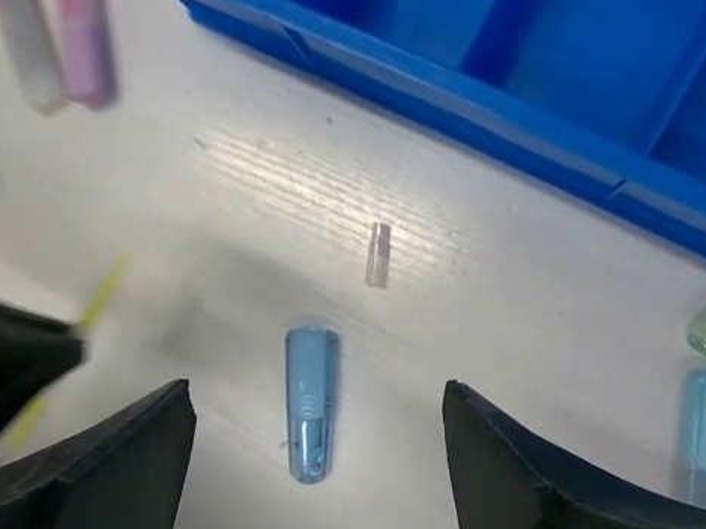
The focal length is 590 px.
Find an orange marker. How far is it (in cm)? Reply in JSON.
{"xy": [36, 87], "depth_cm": 35.2}
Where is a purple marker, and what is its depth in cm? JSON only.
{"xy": [87, 47], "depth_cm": 33.5}
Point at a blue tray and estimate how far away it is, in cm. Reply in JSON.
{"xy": [637, 84], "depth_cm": 27.8}
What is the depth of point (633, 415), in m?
0.29
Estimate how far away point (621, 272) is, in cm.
28.7
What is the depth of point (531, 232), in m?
0.30
